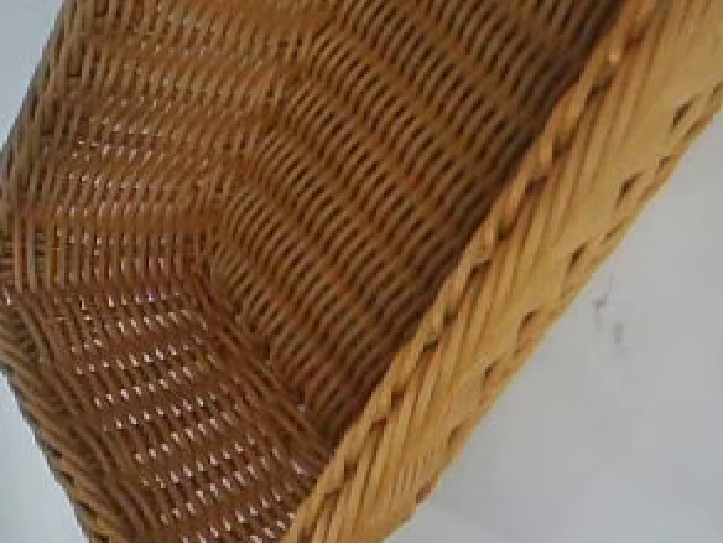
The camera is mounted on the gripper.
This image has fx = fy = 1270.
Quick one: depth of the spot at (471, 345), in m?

0.284 metres.

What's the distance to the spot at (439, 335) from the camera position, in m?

0.284 metres.

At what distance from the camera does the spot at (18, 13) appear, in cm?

56.3 centimetres.

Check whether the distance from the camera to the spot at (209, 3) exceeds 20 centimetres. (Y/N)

Y.

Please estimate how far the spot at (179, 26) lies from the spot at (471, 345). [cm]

16.3 centimetres.

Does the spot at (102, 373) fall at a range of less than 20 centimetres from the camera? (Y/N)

N.

